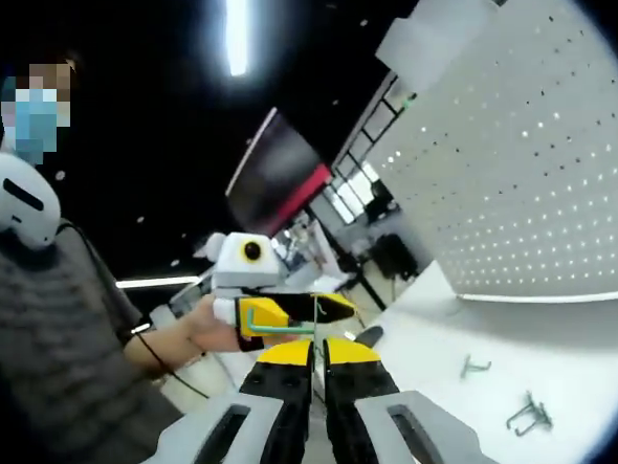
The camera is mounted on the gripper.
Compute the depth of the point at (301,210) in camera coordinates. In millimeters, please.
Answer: about 825 millimeters
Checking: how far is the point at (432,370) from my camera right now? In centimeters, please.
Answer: about 28.2 centimeters
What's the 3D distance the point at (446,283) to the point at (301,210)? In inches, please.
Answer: about 21.9 inches
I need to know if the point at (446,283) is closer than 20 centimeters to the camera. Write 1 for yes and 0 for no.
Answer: 0
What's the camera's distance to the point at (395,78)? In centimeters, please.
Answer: about 282.2 centimeters
